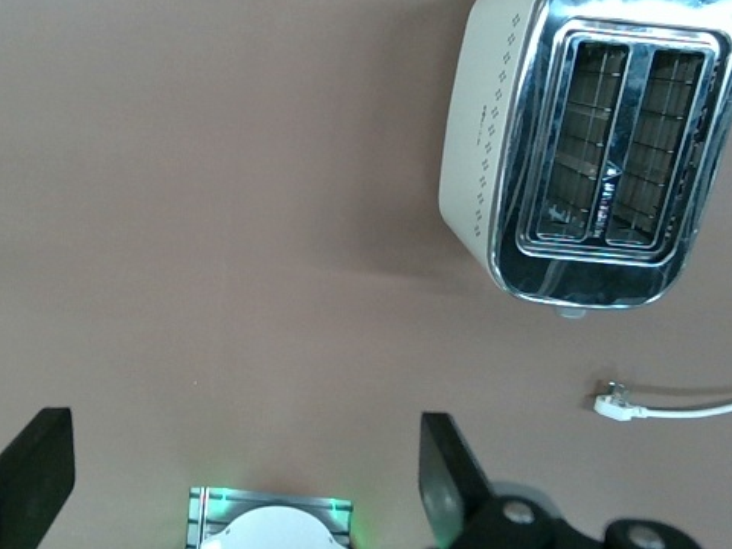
wrist-cam end effector alignment to the toaster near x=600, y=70:
23 cm to the right; 13 cm up
forward gap from fingertips along the gripper's axis to the toaster:
27 cm
